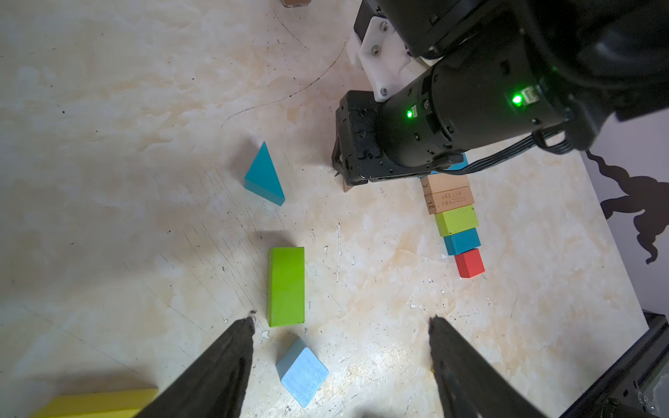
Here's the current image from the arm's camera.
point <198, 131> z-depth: 9.0 inches
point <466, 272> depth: 11.9 inches
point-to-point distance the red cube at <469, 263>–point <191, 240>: 12.5 inches
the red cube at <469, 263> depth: 11.9 inches
